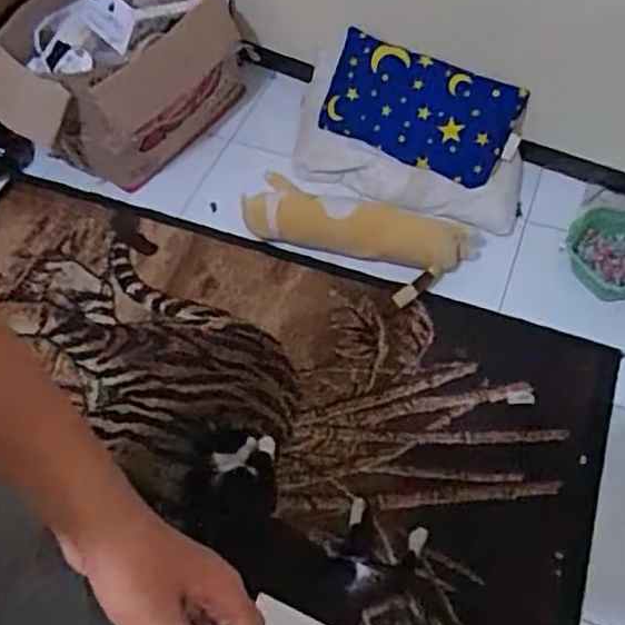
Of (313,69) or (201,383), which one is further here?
(313,69)

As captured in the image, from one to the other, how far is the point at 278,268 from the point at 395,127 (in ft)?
1.416

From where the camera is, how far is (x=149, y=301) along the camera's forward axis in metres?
1.551

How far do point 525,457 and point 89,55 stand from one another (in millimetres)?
1190

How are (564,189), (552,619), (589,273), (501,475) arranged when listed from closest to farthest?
(552,619) < (501,475) < (589,273) < (564,189)

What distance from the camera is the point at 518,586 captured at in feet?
4.035

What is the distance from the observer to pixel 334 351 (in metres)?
1.470

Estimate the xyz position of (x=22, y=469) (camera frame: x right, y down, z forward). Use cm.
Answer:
(-16.6, 8.8, 42.7)

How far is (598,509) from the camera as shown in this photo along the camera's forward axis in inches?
50.31

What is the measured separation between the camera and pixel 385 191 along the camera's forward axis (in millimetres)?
1629

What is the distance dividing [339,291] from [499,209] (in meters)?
0.416

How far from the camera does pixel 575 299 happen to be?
1466 millimetres

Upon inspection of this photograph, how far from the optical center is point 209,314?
1536 mm

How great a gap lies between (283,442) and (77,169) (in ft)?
2.801

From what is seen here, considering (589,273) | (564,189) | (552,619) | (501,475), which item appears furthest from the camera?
(564,189)

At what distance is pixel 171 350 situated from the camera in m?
1.496

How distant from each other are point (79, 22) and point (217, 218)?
0.516m

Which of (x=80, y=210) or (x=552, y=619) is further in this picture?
(x=80, y=210)

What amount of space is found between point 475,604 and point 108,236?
1069mm

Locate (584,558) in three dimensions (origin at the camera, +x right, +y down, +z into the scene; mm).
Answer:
(473, 421, 1244)

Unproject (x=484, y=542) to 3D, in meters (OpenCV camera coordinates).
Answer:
(0.305, 0.399, 1.274)

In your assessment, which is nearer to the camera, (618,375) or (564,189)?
(618,375)

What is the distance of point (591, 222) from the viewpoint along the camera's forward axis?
153.6 centimetres
